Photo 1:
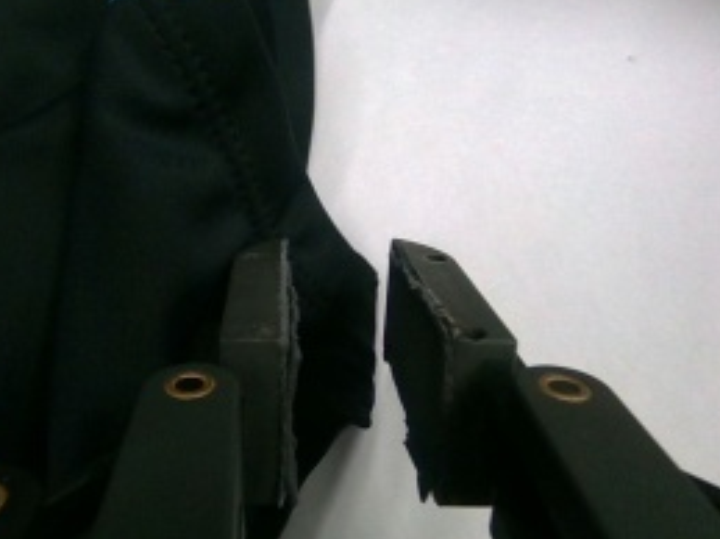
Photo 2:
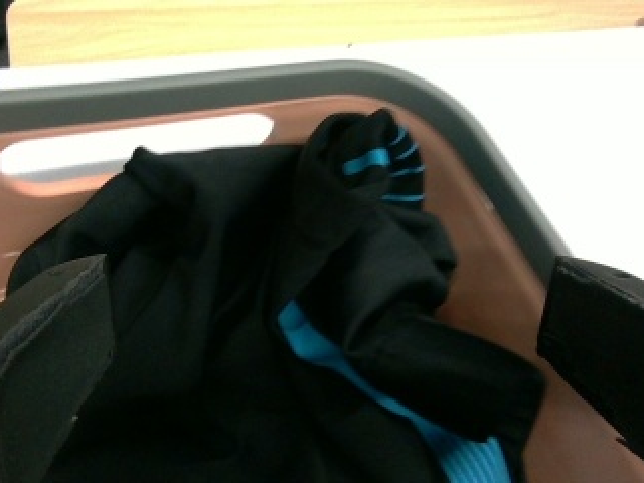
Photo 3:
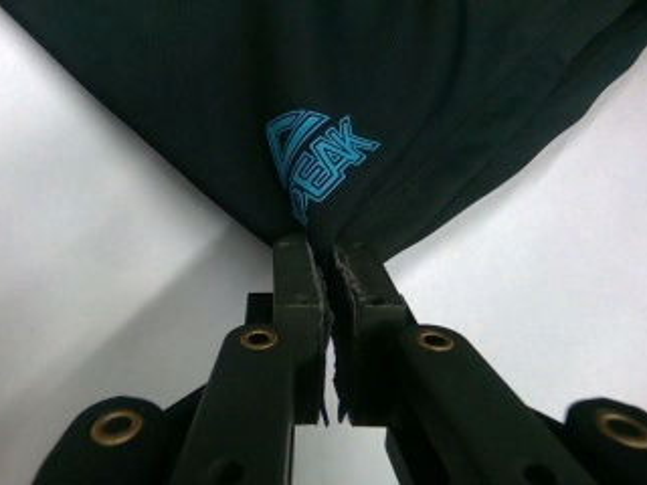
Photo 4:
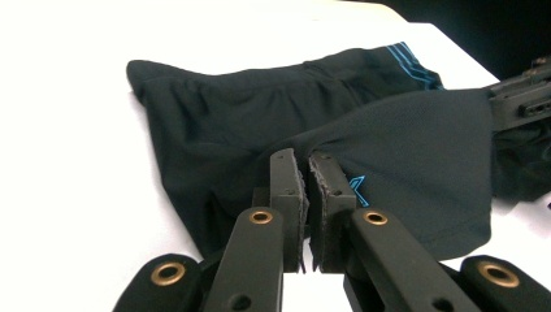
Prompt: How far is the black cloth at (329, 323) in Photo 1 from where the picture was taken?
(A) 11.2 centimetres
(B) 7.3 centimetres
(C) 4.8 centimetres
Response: A

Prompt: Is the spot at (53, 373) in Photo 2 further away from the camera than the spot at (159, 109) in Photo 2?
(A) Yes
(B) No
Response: B

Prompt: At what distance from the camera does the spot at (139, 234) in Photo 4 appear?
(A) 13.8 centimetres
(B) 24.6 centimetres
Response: A

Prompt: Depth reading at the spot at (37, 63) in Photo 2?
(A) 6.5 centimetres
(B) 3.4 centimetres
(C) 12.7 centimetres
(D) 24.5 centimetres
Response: D

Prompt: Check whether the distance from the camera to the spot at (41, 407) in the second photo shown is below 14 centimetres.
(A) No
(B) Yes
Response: B

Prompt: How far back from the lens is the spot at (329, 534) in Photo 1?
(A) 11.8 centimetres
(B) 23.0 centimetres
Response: A

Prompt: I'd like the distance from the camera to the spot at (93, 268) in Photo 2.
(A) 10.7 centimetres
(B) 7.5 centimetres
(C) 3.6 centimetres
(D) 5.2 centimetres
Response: B

